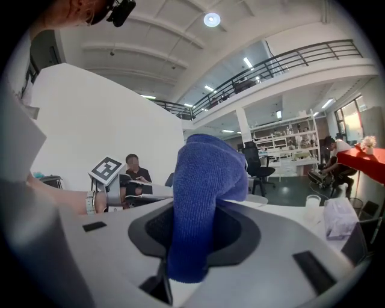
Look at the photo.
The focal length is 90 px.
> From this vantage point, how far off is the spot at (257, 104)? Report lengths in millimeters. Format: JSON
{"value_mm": 2360}
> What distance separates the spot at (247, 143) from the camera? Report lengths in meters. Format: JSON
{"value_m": 2.006}
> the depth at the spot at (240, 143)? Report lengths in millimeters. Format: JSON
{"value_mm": 6817}
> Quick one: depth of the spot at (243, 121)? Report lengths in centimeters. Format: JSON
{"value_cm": 255.7}
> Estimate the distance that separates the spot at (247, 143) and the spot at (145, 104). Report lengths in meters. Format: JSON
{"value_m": 2.513}
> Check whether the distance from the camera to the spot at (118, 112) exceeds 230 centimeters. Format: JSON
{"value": false}
